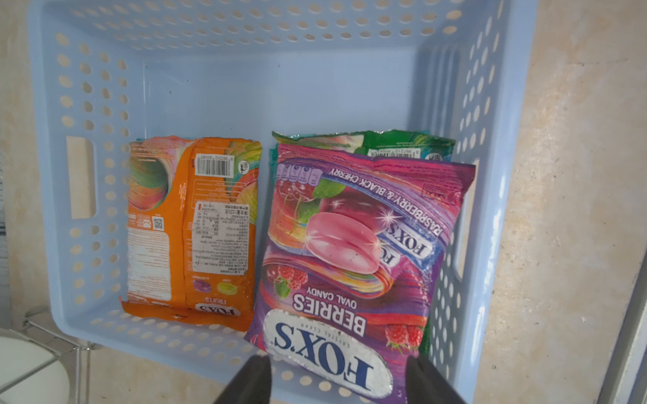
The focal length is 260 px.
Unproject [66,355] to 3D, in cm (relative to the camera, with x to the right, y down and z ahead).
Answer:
(-32.4, 18.2, 32.7)

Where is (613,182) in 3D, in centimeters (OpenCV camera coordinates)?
(20.5, -1.3, 17.9)

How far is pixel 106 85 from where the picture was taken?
0.813ft

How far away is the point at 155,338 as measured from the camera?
0.22 m

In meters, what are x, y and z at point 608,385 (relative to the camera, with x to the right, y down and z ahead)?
(0.219, 0.131, 0.185)

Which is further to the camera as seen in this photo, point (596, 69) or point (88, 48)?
point (88, 48)

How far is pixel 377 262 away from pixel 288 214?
6.5 cm

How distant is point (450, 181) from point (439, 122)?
7.3cm

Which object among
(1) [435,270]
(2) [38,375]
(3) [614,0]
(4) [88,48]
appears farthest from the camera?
(2) [38,375]

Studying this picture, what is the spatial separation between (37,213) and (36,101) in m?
0.20

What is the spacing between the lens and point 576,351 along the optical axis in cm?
19.0

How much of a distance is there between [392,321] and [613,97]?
0.21 metres

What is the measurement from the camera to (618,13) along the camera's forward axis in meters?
0.17

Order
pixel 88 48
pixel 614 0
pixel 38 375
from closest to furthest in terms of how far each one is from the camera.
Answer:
pixel 614 0 < pixel 88 48 < pixel 38 375

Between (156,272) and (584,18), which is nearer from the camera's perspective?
(584,18)

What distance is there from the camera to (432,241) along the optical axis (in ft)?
0.49

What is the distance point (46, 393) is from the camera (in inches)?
11.33

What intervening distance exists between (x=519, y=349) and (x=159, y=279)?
31.7 cm

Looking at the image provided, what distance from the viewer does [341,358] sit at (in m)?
0.17

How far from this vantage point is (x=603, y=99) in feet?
0.58

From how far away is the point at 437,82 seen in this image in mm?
203

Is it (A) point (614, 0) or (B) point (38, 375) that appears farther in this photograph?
(B) point (38, 375)

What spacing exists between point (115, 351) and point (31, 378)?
0.227ft
